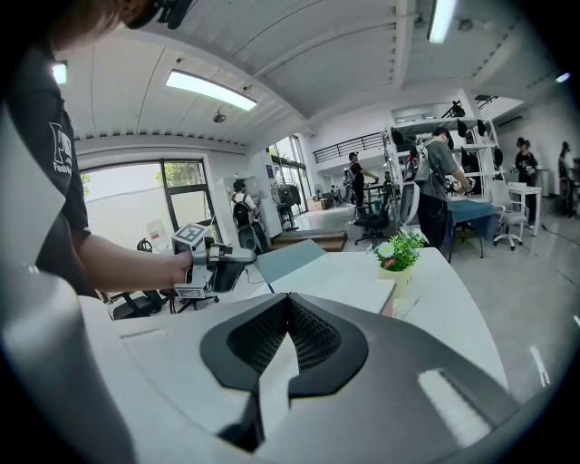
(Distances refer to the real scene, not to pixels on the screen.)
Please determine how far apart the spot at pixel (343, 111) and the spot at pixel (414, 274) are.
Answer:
Approximately 3.19 metres.
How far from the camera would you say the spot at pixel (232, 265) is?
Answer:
Approximately 0.30 metres.
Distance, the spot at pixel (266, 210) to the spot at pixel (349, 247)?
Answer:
Approximately 2.14 metres.
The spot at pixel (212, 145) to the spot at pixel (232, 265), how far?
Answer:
Approximately 3.44 metres.
